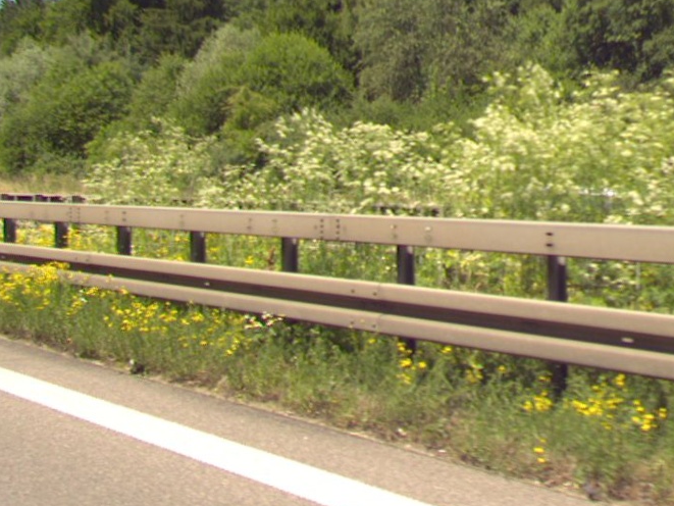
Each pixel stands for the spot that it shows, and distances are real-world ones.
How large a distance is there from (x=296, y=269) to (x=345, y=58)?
206 ft

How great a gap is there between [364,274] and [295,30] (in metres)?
64.4

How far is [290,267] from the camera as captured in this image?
9754 millimetres

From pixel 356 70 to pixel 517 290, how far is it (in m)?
61.6

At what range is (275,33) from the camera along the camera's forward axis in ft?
231

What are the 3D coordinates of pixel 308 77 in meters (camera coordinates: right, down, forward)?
(-1.61, -10.74, 64.12)

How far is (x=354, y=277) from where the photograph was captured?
8.67m

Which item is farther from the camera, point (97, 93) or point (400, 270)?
point (97, 93)

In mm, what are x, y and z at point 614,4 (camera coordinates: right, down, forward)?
(14323, -12465, 50379)

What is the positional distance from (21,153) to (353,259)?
254 ft

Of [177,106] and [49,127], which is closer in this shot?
[177,106]

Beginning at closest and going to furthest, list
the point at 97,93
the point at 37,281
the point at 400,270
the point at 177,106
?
1. the point at 400,270
2. the point at 37,281
3. the point at 177,106
4. the point at 97,93

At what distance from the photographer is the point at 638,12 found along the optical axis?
5001 cm

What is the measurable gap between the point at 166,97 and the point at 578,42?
104 ft

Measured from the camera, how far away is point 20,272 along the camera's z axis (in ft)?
33.1

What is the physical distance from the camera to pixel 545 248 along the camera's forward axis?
5.52 meters

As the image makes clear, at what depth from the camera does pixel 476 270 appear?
8.01 metres

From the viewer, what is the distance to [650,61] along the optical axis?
49.4 metres

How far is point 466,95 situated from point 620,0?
13471mm

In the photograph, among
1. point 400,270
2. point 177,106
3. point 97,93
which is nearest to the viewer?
point 400,270

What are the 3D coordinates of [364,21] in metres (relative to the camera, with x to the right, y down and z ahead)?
(1.77, -13.96, 62.90)

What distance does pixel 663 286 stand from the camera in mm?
6806

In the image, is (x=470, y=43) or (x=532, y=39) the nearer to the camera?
(x=470, y=43)
